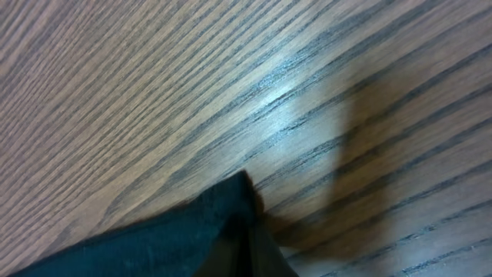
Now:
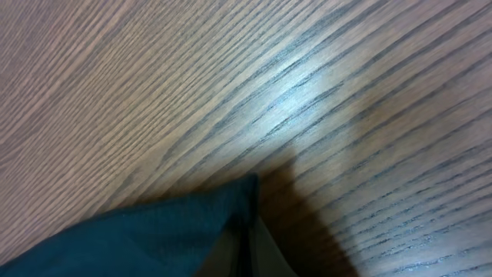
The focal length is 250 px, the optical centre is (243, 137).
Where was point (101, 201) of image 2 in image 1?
[32, 258]
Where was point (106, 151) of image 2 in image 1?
[37, 194]
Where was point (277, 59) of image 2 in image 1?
[259, 88]
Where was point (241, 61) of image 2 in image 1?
[208, 87]
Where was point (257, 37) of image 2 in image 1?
[230, 53]
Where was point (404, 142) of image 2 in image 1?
[453, 227]
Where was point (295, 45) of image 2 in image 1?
[286, 67]
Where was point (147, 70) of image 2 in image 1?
[84, 92]
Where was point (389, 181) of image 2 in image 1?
out of view
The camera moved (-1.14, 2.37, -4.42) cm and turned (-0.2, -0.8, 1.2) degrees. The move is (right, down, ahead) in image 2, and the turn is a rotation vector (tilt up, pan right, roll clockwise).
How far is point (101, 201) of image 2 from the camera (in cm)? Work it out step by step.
Same point in image 1: (32, 258)
Lens distortion: small
Without the rotation = (32, 258) rotated by (0.2, 0.8, -1.2) degrees = (41, 260)
Disparity in x = 41 - 101 = -60 px
Pixels from centre = 41 - 243 = -202 px
Depth = (focal length * move right - pixels from centre * move ahead) / disparity = (250 * (-1.14) - (-202) * (-4.42)) / (-60) = (-285 - 892.84) / (-60) = -1177.84 / (-60) = 19.6 cm
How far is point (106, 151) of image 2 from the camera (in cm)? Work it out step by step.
Same point in image 1: (37, 194)
Lens distortion: small
Without the rotation = (37, 194) rotated by (0.2, 0.8, -1.2) degrees = (44, 197)
Disparity in x = 44 - 106 = -62 px
Pixels from centre = 44 - 243 = -199 px
Depth = (focal length * move right - pixels from centre * move ahead) / disparity = (250 * (-1.14) - (-199) * (-4.42)) / (-62) = (-285 - 879.58) / (-62) = -1164.58 / (-62) = 18.8 cm
